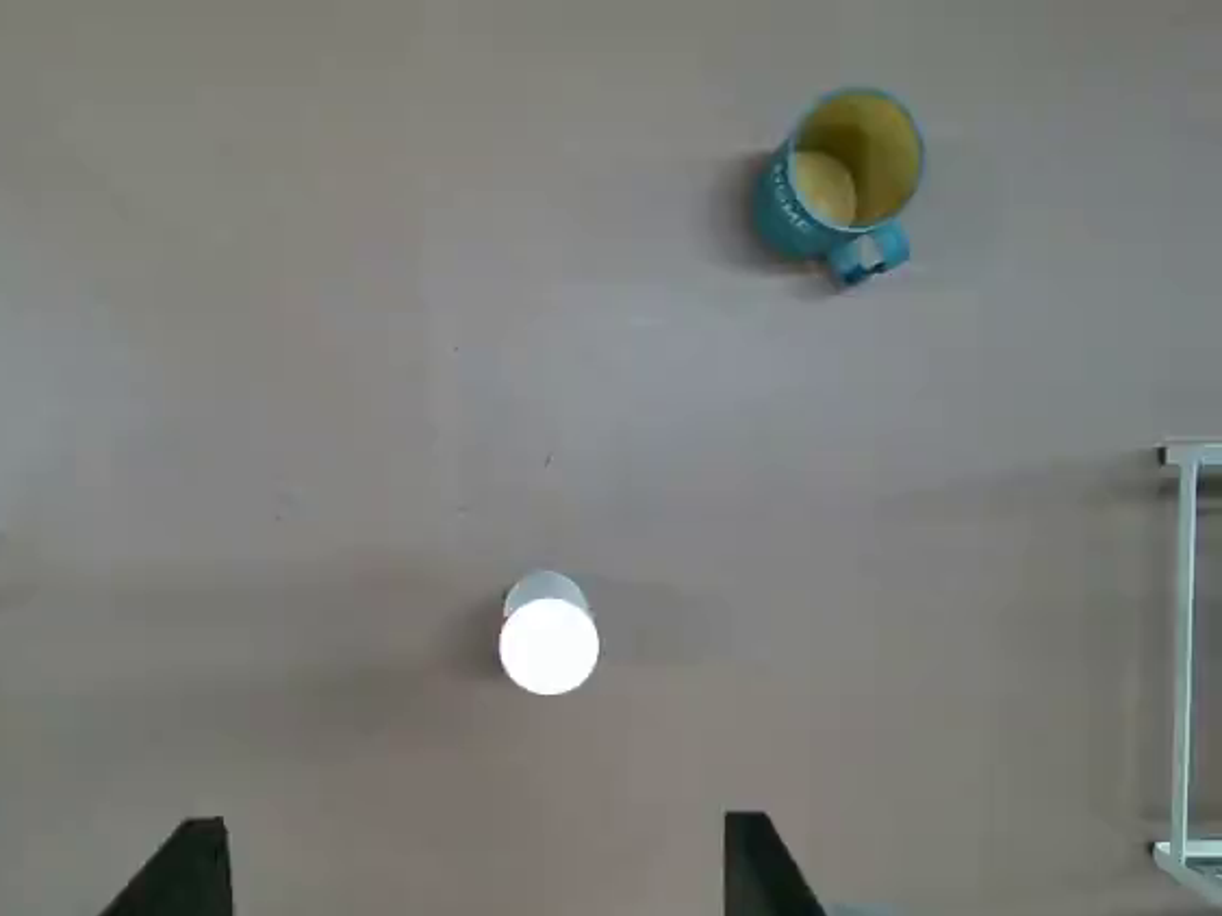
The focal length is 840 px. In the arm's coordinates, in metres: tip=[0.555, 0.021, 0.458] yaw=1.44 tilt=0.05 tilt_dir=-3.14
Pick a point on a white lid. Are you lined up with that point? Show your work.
White lid: at (550, 641)
Spot straight below the gripper: (524, 556)
Error right in the image ≈ 0.016 m
Error up in the image ≈ -0.032 m
Image right, in the arm's axes = (cos(yaw), sin(yaw)) = (cos(1.44), sin(1.44)) = (0.130, 0.991)
Image up, in the arm's axes = (-sin(yaw), cos(yaw)) = (-0.991, 0.130)
Move = error right · image right + error up · image up = 0.016 · (0.130, 0.991) + (-0.032) · (-0.991, 0.130) = (0.034, 0.012) m
Target = tip + move = (0.555, 0.021) + (0.034, 0.012) = (0.589, 0.033) m
Length of the move = √(0.034² + 0.012²) = 0.036 m
Lined up (within 0.02 m)? 0.036 ≥ 0.02, so no
